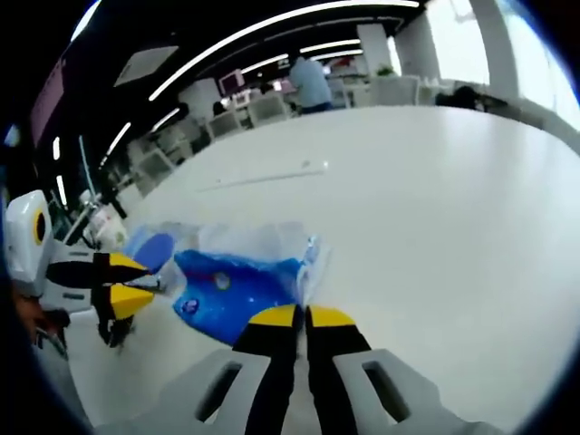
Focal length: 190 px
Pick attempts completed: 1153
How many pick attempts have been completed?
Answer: 1153 pick attempts have been completed.
Length of the straight line joining the pack at (237, 285) and the spot at pixel (403, 123)? Give it in cm.
Answer: 52.6 cm
How far does the pack at (237, 285) lie from the point of view of this shot? Give it in cm.
Answer: 15.1 cm
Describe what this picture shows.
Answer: A gripper with yellow-tipped fingers reaches toward a blue and clear plastic packet on a white table, with another gripper at the left and an office with a person in the background.
Which lies at the greater depth: the spot at pixel (211, 325) or the spot at pixel (159, 308)?
Answer: The spot at pixel (159, 308)
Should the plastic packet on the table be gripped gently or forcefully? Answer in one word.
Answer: Gently
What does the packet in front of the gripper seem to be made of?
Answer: It seems to be made of thin, flexible plastic.
